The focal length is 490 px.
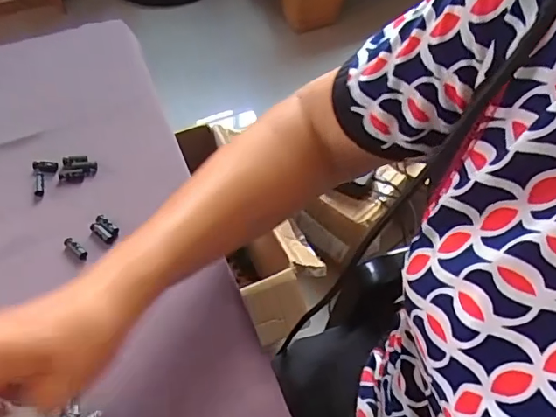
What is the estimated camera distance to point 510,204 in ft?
0.87

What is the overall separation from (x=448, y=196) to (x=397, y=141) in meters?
0.06

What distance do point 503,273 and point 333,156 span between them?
6.26 inches

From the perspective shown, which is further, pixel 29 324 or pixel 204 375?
pixel 204 375

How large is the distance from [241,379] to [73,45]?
1.625 ft

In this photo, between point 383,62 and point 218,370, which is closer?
point 383,62

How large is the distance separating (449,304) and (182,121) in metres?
1.74

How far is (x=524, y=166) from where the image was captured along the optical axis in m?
0.25

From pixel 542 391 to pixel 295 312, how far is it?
0.54m

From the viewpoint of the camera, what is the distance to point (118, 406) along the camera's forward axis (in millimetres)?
349

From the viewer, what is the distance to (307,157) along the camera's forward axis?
0.37m

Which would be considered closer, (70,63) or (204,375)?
(204,375)

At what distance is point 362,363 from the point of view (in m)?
0.47

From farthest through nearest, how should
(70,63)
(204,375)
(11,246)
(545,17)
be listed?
(70,63), (11,246), (204,375), (545,17)

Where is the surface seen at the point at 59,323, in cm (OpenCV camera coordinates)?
(-12.3, 6.5, 26.3)

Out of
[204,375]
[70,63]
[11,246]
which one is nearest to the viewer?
[204,375]

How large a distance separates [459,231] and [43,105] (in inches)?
24.55

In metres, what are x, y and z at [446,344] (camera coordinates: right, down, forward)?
(0.090, 0.074, 0.281)

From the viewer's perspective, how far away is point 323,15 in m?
1.51

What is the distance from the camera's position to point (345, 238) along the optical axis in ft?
3.03

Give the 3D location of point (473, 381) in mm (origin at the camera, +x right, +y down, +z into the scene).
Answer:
(98, 88, 264)

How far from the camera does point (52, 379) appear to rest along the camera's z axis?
0.26 m

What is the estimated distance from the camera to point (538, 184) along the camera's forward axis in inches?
9.95
